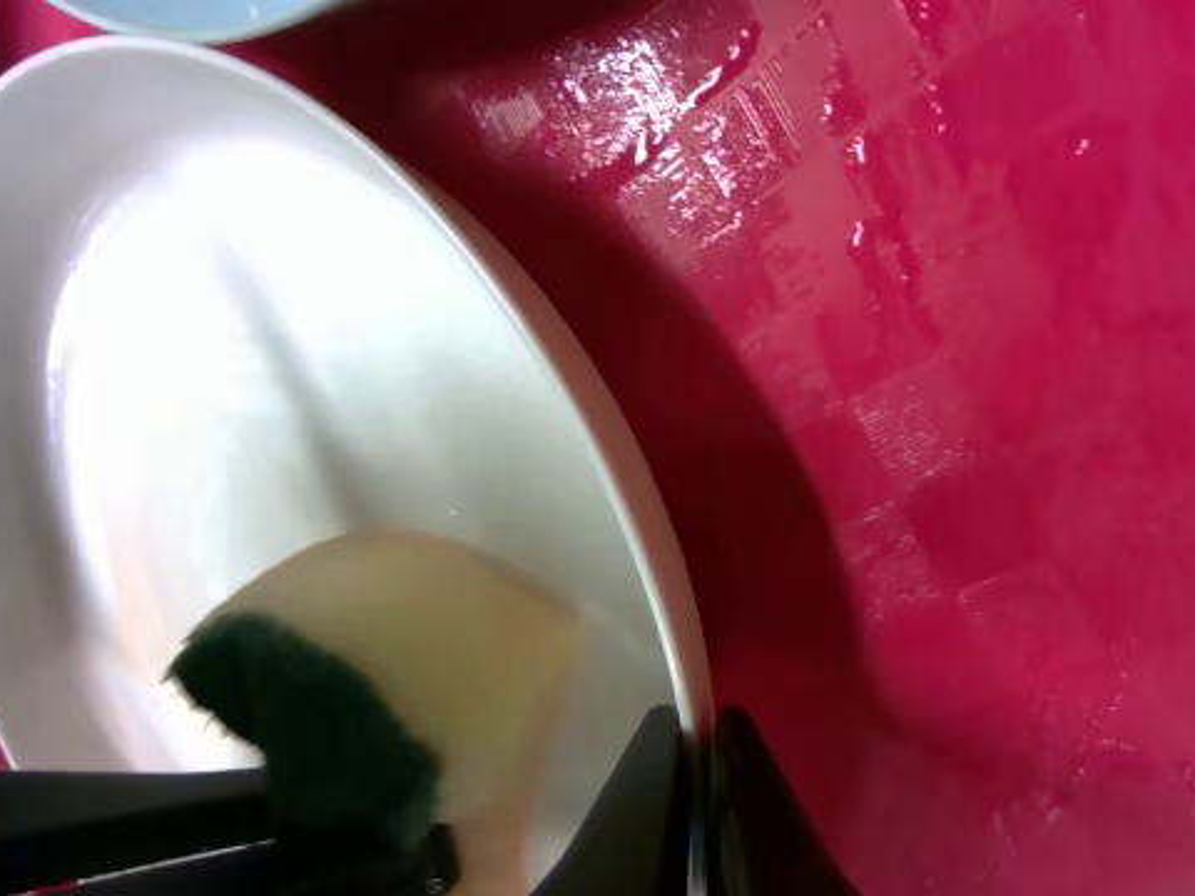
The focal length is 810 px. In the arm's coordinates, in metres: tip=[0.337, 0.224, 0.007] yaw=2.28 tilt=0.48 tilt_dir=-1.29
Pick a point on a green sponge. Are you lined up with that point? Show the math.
Green sponge: at (352, 772)
Going straight down, the gripper lands at: (744, 682)
Gap right in the image ≈ -0.037 m
Gap up in the image ≈ -0.004 m
Image right, in the arm's axes = (cos(yaw), sin(yaw)) = (cos(2.28), sin(2.28)) = (-0.651, 0.759)
Image up, in the arm's axes = (-sin(yaw), cos(yaw)) = (-0.759, -0.651)
Move = gap right * image right + gap up * image up = -0.037 * (-0.651, 0.759) + (-0.004) * (-0.759, -0.651) = (0.027, -0.025) m
Target = tip + move = (0.337, 0.224) + (0.027, -0.025) = (0.364, 0.199) m
Length of the move = sqrt(0.027^2 + (-0.025)^2) = 0.037 m
Lined up (within 0.02 m)? 0.037 >= 0.02, so no
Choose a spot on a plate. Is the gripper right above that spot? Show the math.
Plate: at (247, 364)
Going straight down, the gripper lands at: (744, 682)
Gap right in the image ≈ -0.082 m
Gap up in the image ≈ 0.039 m
Image right, in the arm's axes = (cos(yaw), sin(yaw)) = (cos(2.28), sin(2.28)) = (-0.651, 0.759)
Image up, in the arm's axes = (-sin(yaw), cos(yaw)) = (-0.759, -0.651)
Move = gap right * image right + gap up * image up = -0.082 * (-0.651, 0.759) + 0.039 * (-0.759, -0.651) = (0.024, -0.088) m
Target = tip + move = (0.337, 0.224) + (0.024, -0.088) = (0.361, 0.136) m
Length of the move = sqrt(0.024^2 + (-0.088)^2) = 0.091 m
Lined up (within 0.02 m)? 0.091 >= 0.02, so no
